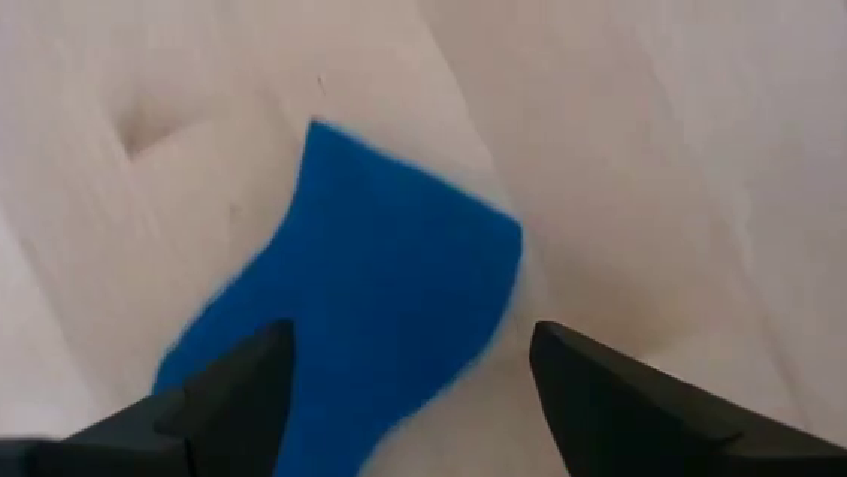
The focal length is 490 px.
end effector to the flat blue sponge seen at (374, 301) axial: 0.026 m
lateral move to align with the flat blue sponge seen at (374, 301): 0.010 m left
